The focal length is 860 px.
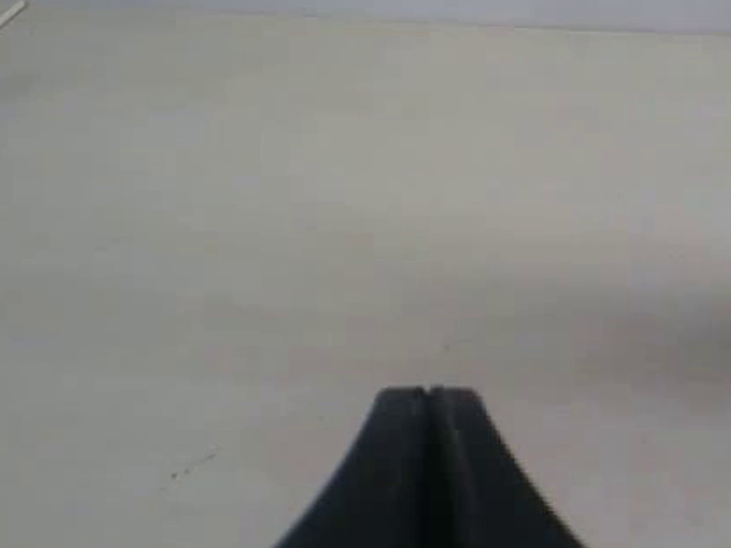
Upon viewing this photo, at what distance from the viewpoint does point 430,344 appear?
1.260 ft

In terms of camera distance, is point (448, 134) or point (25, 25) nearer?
point (448, 134)

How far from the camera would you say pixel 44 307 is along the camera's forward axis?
412 millimetres

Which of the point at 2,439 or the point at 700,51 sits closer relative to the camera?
the point at 2,439

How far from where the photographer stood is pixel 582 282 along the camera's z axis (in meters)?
0.413

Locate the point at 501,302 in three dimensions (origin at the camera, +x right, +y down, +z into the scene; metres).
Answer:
(0.064, 0.013, 0.404)

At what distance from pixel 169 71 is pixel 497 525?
55.9 cm

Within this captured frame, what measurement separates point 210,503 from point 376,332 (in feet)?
0.347

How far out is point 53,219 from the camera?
466 millimetres

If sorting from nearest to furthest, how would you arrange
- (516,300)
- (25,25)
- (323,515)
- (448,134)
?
(323,515) → (516,300) → (448,134) → (25,25)

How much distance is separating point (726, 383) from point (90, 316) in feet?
0.920

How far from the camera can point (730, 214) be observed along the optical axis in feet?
1.489

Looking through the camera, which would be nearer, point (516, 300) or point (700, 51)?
point (516, 300)

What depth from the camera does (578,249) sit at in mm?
434

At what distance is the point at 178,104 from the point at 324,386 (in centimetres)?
26.9

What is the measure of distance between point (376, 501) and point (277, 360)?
0.296m

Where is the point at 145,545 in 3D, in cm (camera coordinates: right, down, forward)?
(-7.5, 9.3, 31.4)

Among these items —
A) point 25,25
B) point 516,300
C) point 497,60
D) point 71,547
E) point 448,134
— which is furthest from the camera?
point 25,25

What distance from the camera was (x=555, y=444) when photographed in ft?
1.112

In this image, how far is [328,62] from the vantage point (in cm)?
60.6

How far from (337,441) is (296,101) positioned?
28.3 centimetres

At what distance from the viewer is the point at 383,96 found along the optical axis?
1.854 ft

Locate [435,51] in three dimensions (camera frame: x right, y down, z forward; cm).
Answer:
(5.1, -16.0, 61.6)
